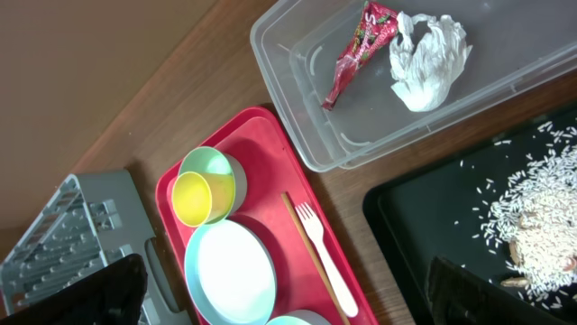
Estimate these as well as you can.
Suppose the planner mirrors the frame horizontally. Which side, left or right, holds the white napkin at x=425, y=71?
Left.
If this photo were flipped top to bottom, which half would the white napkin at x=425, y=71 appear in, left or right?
Right.
